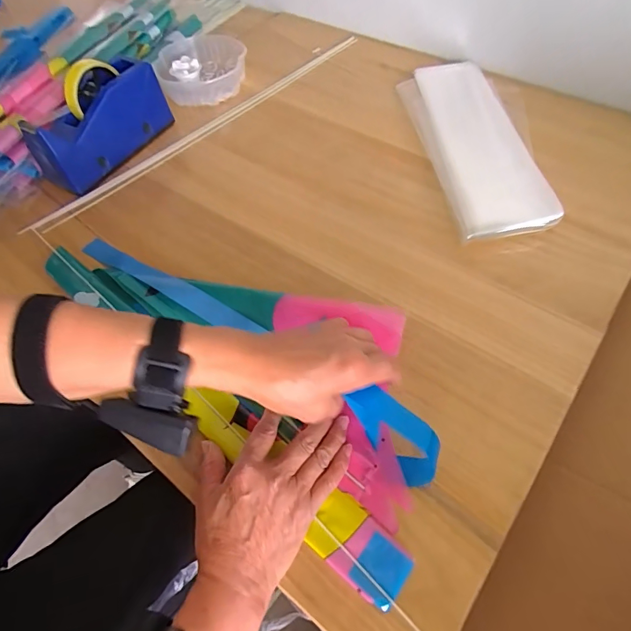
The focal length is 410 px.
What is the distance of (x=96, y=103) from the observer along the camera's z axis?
1.822ft

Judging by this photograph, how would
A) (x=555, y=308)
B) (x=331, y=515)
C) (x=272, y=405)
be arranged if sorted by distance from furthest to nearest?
(x=555, y=308)
(x=331, y=515)
(x=272, y=405)

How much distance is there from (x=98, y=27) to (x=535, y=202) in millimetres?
813

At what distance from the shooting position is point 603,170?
0.548 meters

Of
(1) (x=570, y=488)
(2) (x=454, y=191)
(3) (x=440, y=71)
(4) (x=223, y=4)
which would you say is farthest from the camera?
(4) (x=223, y=4)

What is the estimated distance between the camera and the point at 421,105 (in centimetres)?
64.8

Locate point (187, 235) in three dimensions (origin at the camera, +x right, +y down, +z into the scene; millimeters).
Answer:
(-169, -106, 542)

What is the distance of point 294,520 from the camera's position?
0.324 m

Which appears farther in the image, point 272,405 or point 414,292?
point 414,292

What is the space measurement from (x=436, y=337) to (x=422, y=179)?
254 millimetres

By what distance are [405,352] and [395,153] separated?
0.340m

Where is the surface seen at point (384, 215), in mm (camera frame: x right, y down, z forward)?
(91, -130, 535)

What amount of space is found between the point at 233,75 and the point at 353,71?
21.3 centimetres

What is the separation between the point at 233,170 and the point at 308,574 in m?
0.513

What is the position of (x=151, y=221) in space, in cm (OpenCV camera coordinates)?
(-22.5, -12.8, 55.9)

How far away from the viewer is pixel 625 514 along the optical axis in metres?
0.373

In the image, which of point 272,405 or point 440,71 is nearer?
point 272,405

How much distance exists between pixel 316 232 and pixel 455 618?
412 mm

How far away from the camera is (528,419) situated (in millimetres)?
380

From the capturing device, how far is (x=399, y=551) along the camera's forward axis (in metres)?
0.324

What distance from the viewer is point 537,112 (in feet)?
2.043

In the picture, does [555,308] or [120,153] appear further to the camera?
[120,153]

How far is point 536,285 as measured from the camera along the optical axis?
457 mm
